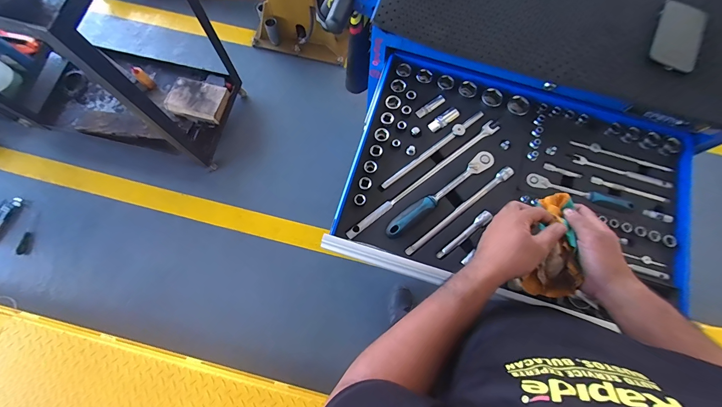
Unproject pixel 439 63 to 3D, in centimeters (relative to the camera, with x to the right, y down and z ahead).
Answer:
(14.8, -26.4, 60.4)

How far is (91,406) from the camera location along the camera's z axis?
1.126m

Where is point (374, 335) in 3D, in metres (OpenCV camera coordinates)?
(0.054, 0.545, 1.325)

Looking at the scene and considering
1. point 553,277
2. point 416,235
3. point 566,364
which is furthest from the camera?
point 416,235

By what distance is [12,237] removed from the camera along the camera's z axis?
4.971ft

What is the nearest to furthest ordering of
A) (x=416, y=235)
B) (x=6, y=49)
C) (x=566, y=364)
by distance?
1. (x=566, y=364)
2. (x=416, y=235)
3. (x=6, y=49)

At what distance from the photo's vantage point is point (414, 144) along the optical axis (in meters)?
0.601

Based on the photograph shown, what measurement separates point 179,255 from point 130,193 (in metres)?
0.406

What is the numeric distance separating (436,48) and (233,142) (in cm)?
133.5

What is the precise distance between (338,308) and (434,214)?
0.924 meters

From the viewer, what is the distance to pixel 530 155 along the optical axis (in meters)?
0.607

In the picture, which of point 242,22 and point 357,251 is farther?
point 242,22

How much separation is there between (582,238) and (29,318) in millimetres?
1790

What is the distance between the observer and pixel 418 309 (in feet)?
1.315

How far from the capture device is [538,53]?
0.565 meters

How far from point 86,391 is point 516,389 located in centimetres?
151.3

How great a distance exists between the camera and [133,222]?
148.5cm

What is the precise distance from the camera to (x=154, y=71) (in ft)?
5.382

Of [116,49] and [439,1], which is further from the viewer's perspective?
[116,49]

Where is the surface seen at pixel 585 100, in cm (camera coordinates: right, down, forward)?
(41.4, -18.9, 58.8)

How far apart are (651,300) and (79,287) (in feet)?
6.356

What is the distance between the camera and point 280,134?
172.7 centimetres

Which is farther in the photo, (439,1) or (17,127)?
(17,127)
